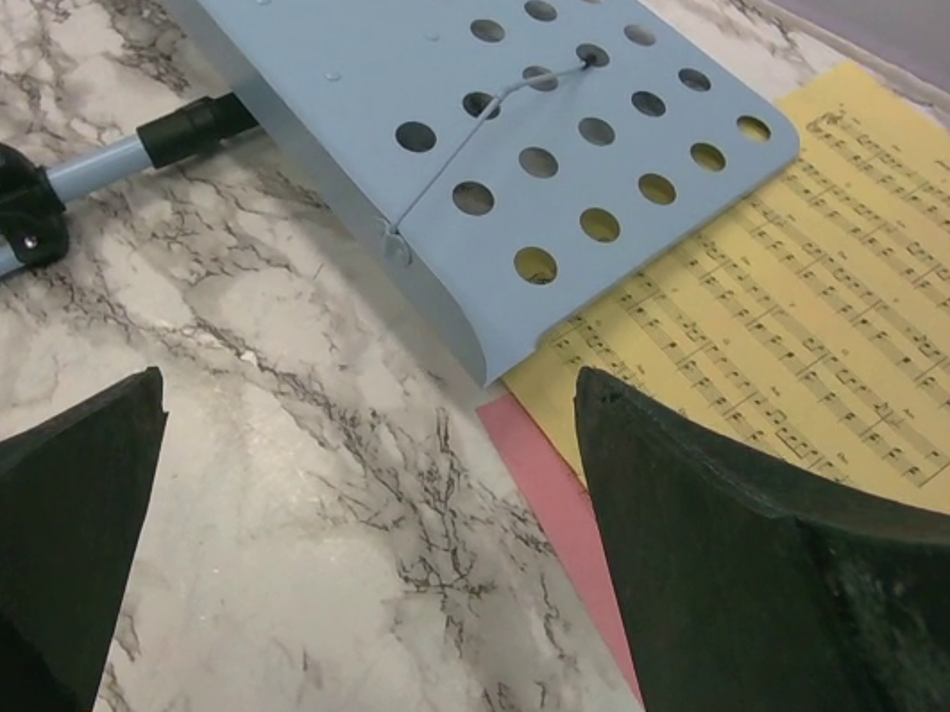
Distance from the claw tips to the pink page seen at column 553, row 489 is estimated at 17.0 cm.
Along the gripper's pointing direction, the yellow page seen at column 795, row 326 lies ahead of the fingertips by 11.7 cm.
I need to move sideways to line up with the yellow page seen at column 795, row 326, and the move is 19.4 cm to the right.
